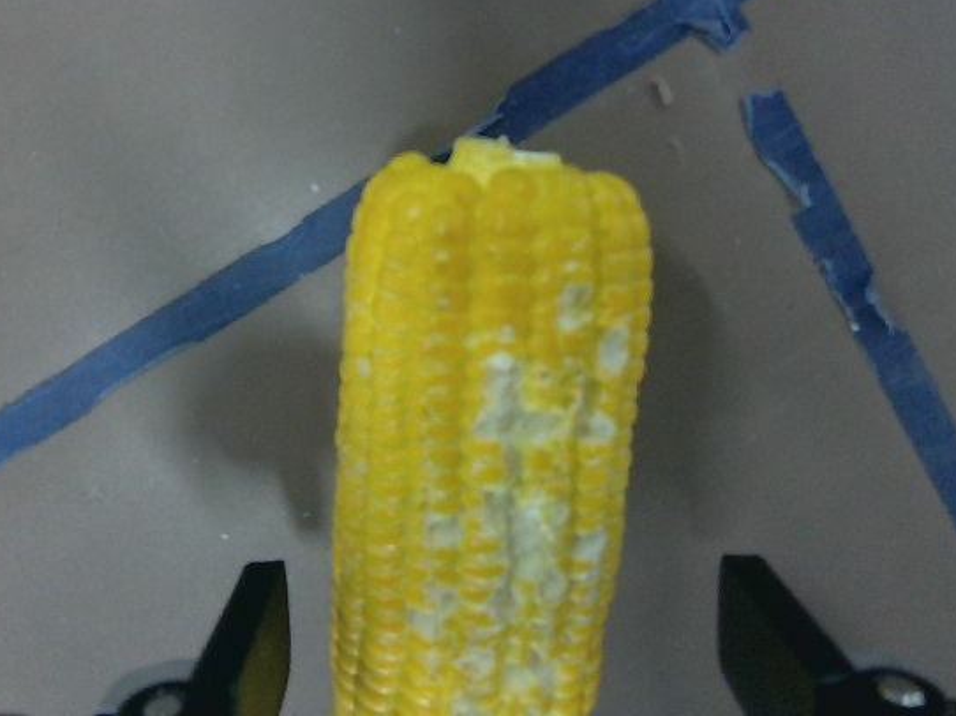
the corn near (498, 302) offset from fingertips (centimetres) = 0 to the left, 6 up and 3 back
